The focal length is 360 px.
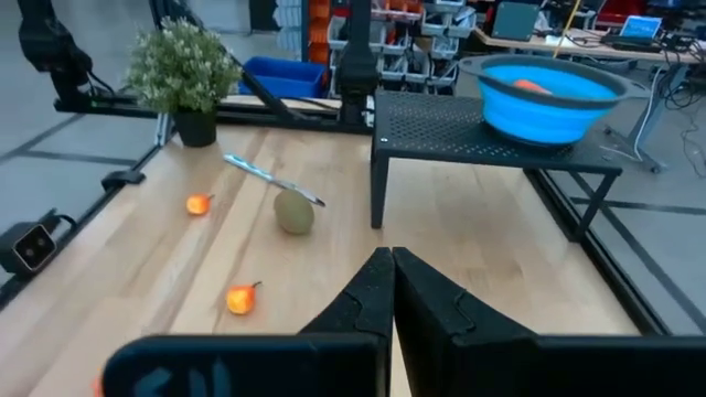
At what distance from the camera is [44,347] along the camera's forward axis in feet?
1.15

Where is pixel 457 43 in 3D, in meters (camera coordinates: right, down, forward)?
(0.617, -0.942, 2.122)

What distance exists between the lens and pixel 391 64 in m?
2.24

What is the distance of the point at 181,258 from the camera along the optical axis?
458 mm

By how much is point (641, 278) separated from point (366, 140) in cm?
169.1

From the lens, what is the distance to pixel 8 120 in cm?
236.2

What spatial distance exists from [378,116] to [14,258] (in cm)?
47.6

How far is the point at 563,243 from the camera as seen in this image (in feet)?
1.76

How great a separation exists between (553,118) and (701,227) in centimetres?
235.6

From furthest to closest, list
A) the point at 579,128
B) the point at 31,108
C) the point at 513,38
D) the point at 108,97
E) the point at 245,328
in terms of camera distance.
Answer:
the point at 31,108, the point at 513,38, the point at 108,97, the point at 579,128, the point at 245,328

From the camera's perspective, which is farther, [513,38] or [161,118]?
[513,38]

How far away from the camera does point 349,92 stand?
740 millimetres

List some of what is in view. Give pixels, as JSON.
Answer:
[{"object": "long red-orange fruit", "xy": [532, 84]}]

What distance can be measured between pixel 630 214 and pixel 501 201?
2014 millimetres

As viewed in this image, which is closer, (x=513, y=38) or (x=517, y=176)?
(x=517, y=176)

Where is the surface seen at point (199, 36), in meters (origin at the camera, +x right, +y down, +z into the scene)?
(-0.254, -0.270, 0.581)

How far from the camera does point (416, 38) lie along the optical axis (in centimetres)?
218.7

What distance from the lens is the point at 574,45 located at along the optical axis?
206.4 cm
